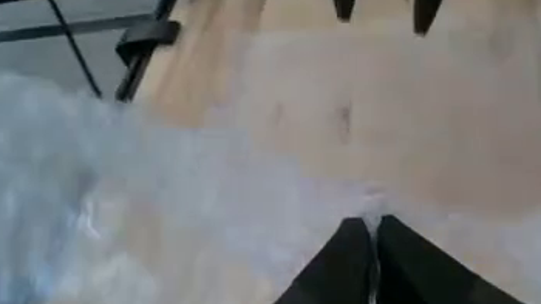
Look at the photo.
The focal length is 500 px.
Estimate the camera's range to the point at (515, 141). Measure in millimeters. I'd estimate 292mm.
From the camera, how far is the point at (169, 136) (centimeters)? 38.8cm.
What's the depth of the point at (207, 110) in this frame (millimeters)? Somewhere near 395mm.
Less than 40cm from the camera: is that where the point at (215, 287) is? yes
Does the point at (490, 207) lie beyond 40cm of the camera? no
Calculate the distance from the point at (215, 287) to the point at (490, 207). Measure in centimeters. Best guess: 16.3cm.
